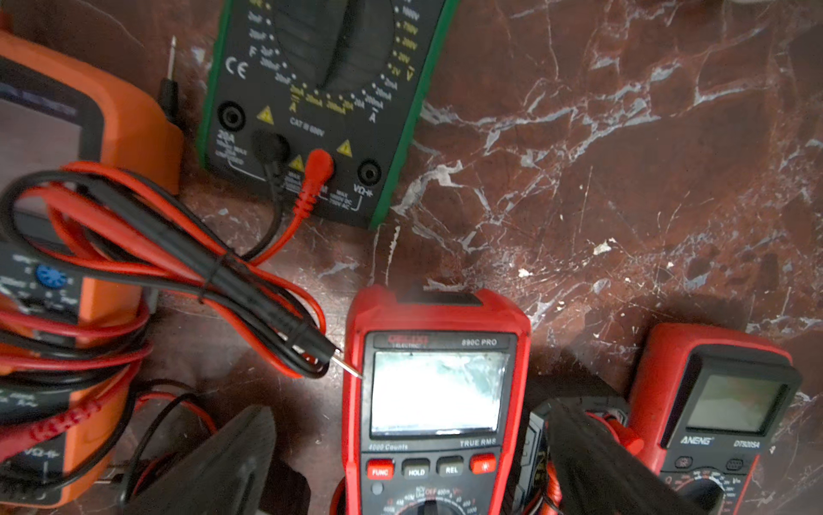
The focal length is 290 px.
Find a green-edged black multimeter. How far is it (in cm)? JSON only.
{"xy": [321, 70], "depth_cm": 10.8}
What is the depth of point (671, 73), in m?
0.157
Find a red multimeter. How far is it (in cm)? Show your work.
Position in the image: (438, 349)
Opposite edges: (343, 399), (521, 405)
Apparent size = √((521 − 343)² + (405 − 399)²) = 178 px
True size ≈ 8.0 cm
Distance from the camera = focal length × true size / apparent size = 290 × 8.0 / 178 = 13.0 cm
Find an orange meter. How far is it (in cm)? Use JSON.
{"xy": [73, 115], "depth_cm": 9.0}
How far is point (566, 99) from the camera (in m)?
0.152
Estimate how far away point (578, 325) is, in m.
0.183
